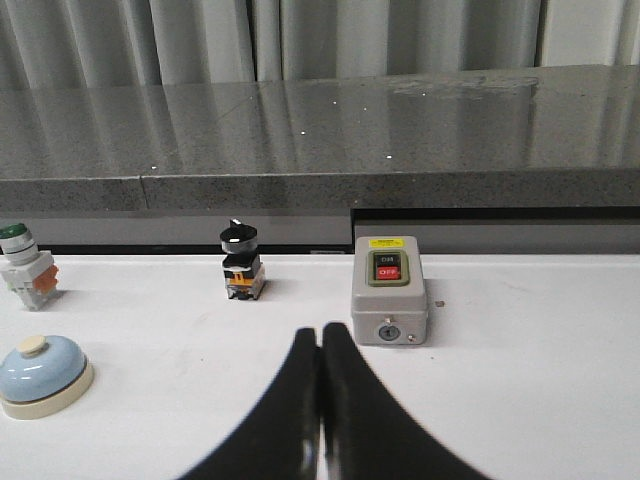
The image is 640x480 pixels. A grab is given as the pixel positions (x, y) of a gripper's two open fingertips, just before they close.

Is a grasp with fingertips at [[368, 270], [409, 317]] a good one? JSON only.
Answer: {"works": false, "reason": "too_narrow"}

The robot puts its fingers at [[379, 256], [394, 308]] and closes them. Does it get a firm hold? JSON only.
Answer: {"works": false, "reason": "finger_hits_object"}

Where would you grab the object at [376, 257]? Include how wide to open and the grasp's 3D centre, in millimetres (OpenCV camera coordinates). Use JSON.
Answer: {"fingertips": [[341, 292], [433, 292]], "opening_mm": 79, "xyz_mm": [61, 55, 427]}

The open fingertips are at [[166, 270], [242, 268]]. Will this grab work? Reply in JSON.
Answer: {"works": false, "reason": "slips"}

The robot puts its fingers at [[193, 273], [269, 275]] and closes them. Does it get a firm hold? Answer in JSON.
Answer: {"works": false, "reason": "misses"}

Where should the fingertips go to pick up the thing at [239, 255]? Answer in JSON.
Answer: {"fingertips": [[212, 255], [270, 252]]}

